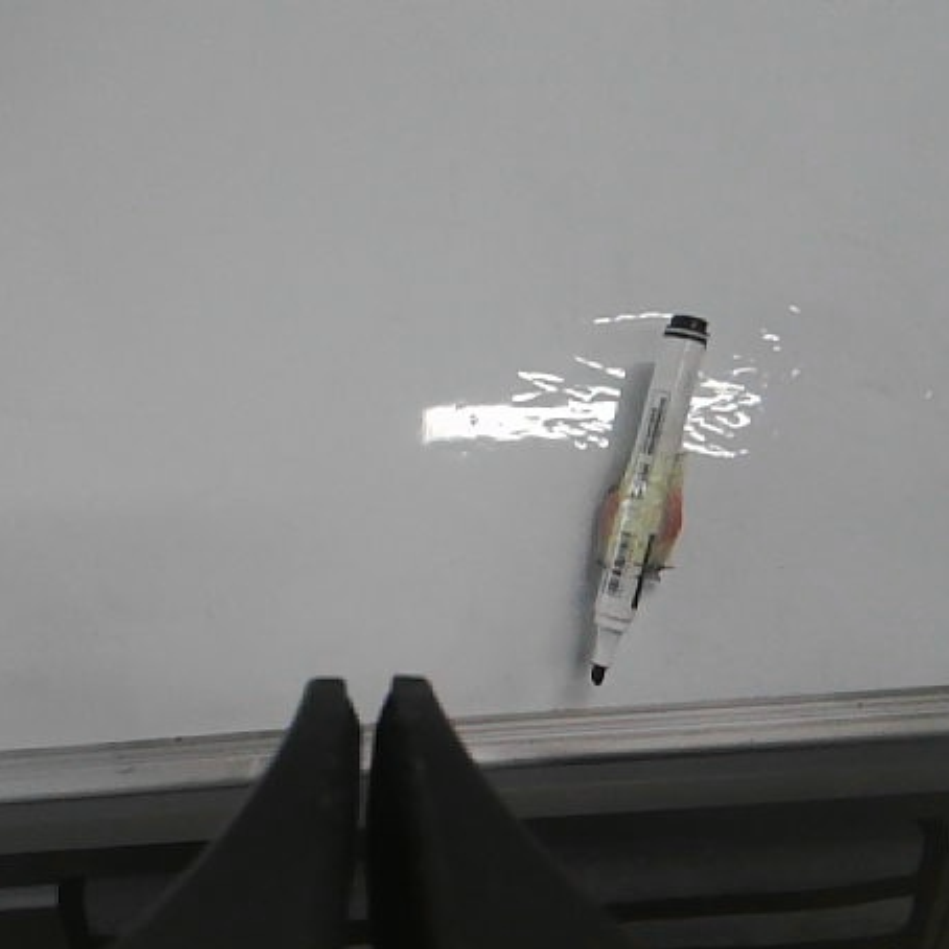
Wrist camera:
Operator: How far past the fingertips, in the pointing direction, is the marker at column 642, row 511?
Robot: 9.4 inches
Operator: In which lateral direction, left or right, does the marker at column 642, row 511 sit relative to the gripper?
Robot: right
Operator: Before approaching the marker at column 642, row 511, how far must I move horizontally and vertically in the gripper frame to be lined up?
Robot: right 4.0 inches / down 2.9 inches
